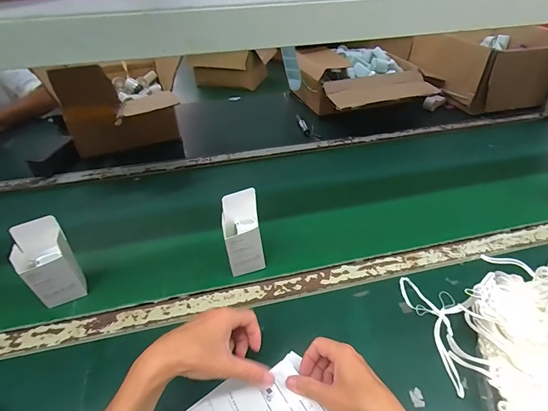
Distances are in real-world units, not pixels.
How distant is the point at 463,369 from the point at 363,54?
96.5 centimetres

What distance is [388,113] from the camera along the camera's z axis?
105.5 centimetres

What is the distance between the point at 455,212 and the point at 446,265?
0.638 feet

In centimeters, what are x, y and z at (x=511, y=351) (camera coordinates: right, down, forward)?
(31.9, 19.7, 45.1)

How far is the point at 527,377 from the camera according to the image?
16.80 inches

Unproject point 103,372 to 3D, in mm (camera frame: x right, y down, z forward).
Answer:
(-243, 237, 478)

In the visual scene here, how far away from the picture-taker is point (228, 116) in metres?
1.178

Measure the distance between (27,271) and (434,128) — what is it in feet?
3.380

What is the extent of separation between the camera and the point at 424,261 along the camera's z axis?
625 mm

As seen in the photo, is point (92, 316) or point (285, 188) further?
point (285, 188)

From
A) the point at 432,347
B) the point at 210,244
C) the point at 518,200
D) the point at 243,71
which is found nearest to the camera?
the point at 432,347

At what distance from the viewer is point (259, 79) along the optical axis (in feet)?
9.060

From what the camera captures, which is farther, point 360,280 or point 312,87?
point 312,87

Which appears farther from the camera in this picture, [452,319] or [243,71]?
[243,71]

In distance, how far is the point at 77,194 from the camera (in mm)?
772

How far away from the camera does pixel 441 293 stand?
1.849ft

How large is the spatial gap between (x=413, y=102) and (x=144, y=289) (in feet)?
3.082

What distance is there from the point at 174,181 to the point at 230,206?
12.72 inches

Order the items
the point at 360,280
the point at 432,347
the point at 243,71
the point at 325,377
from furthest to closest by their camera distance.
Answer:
the point at 243,71
the point at 360,280
the point at 432,347
the point at 325,377

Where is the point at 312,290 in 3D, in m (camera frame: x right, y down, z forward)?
(0.067, 0.149, 0.586)

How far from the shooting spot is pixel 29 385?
1.510 feet

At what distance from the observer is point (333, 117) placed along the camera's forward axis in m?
1.047

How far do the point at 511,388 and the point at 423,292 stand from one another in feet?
0.574
